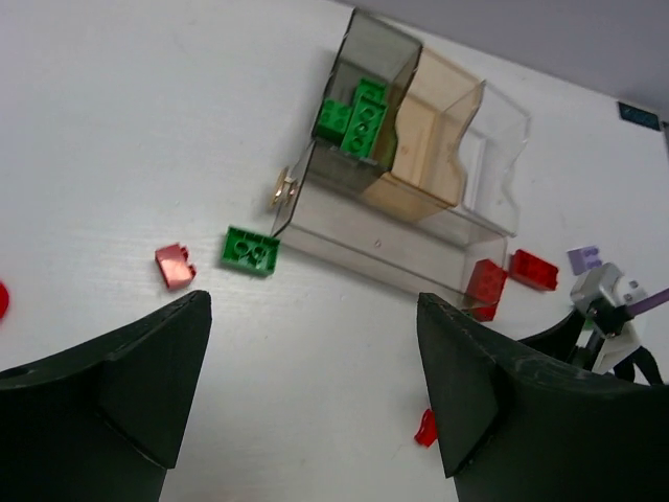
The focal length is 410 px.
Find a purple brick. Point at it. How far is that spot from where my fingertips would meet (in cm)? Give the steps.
Where the fingertips would meet: pixel (311, 301), depth ~ 14.9 cm
Purple brick: pixel (583, 258), depth ~ 52.3 cm
Forward = object depth - fingertip depth = 52.3 - 14.9 = 37.4 cm
Right of the fingertips ~ 33.6 cm
Down from the fingertips ~ -1.2 cm
Straight-line distance = sqrt(forward**2 + right**2 + down**2) = sqrt(37.4**2 + 33.6**2 + (-1.2)**2) = 50.3 cm
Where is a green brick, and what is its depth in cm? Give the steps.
Location: (249, 251)
Opposite edges: (224, 245), (276, 259)
Span in pixels = sqrt((276 - 224)**2 + (259 - 245)**2) = 54 px
Actual span ~ 4.8 cm
Depth = focal length * actual span / span in pixels = 410 * 4.8 / 54 = 36.4 cm
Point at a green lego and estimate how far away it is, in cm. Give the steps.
Location: (361, 135)
Opposite edges: (350, 122), (377, 132)
Span in pixels = sqrt((377 - 350)**2 + (132 - 122)**2) = 29 px
Actual span ~ 3.0 cm
Depth = focal length * actual span / span in pixels = 410 * 3.0 / 29 = 42.4 cm
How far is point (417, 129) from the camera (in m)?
0.485
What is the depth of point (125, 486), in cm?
8.9
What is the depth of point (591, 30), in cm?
52.3
